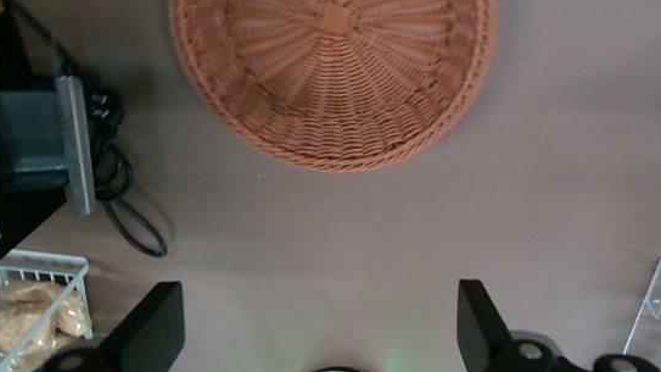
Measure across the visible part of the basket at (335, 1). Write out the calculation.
True size ≈ 28.8 cm
Opposite edges: (171, 7), (494, 7)
Apparent size = 494 − 171 = 323 px
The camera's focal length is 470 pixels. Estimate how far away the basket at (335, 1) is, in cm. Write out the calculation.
Distance from the camera = focal length × true size ÷ apparent size = 470 × 28.8 ÷ 323 = 41.9 cm
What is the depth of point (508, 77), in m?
0.495
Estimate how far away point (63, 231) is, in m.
0.601
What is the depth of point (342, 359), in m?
0.678
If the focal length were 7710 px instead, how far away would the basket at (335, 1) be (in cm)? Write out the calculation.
Distance from the camera = focal length × true size ÷ apparent size = 7710 × 28.8 ÷ 323 = 687.5 cm
